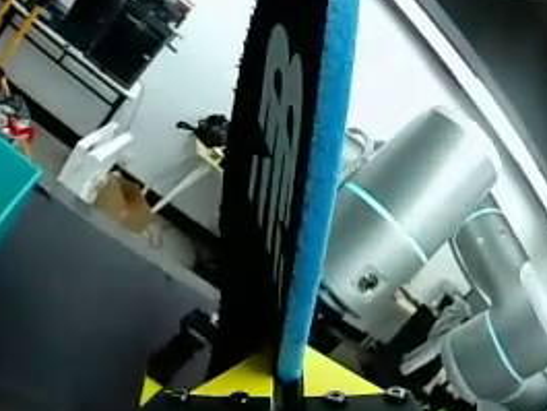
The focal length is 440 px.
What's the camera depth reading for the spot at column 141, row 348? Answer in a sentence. The distance between the lens and the spot at column 141, row 348 is 765 millimeters.
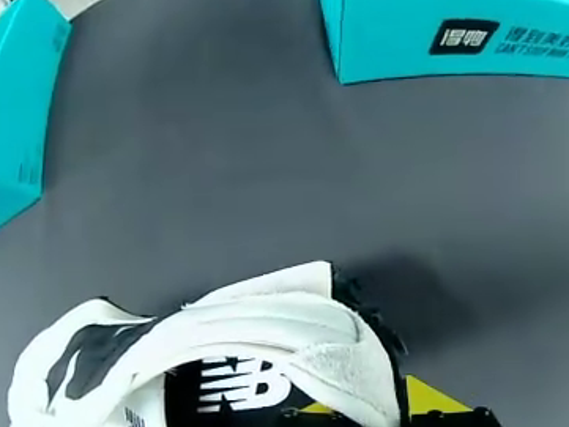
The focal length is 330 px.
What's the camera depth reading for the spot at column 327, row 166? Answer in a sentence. The distance between the lens and the spot at column 327, row 166 is 301 millimeters.
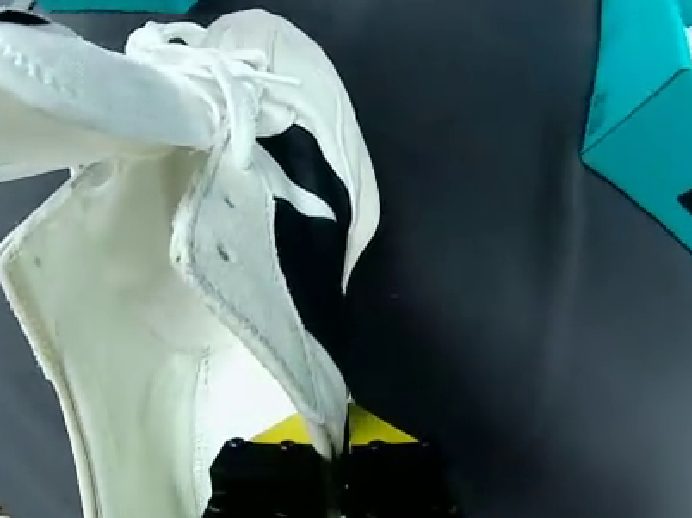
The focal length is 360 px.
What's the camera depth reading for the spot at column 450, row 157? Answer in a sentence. The distance between the lens and the spot at column 450, row 157 is 249 millimeters.
